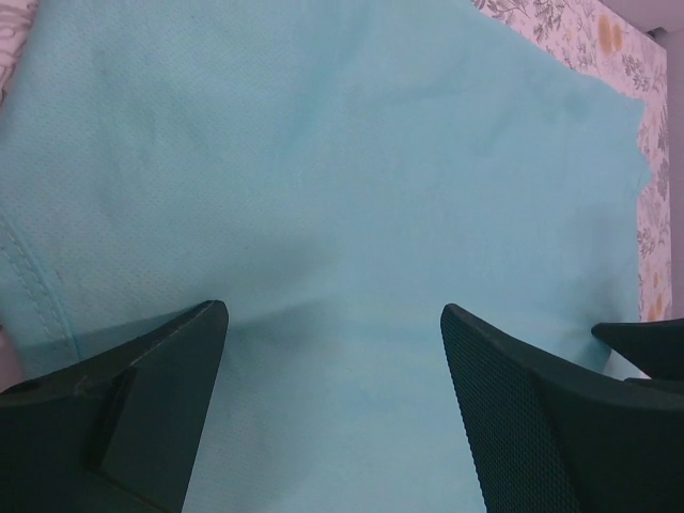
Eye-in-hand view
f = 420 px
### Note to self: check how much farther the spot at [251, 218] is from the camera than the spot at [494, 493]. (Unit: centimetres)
That's about 6.3 cm.

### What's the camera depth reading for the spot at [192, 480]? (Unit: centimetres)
It's about 14.9 cm away.

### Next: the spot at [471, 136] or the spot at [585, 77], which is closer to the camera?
I'd say the spot at [471, 136].

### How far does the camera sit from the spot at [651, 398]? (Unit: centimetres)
I'd estimate 6.5 cm.

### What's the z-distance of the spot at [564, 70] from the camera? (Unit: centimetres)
It's roughly 34.2 cm from the lens.

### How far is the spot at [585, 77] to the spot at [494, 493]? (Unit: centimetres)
Approximately 40.0 cm.

